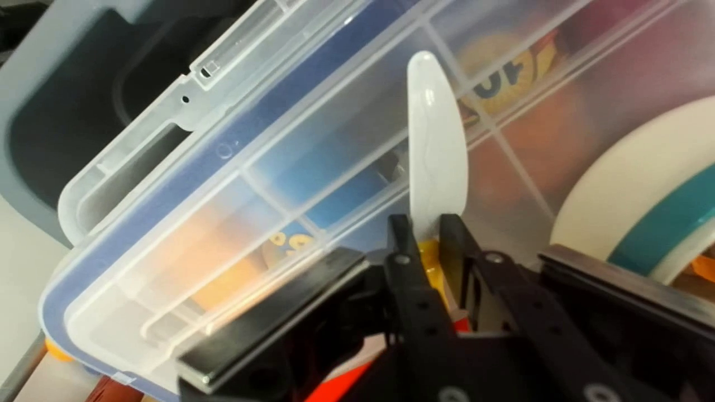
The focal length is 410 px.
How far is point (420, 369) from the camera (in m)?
0.075
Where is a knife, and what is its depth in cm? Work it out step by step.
Location: (436, 150)
Opposite edges: (409, 180), (467, 179)
Apparent span = √((467 - 409)² + (180 - 179)²) = 58 px
Physical span ≈ 2.3 cm
Distance from the camera = focal length × physical span / apparent span = 410 × 2.3 / 58 = 16.3 cm
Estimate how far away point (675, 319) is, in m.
0.095
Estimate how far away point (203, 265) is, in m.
0.185
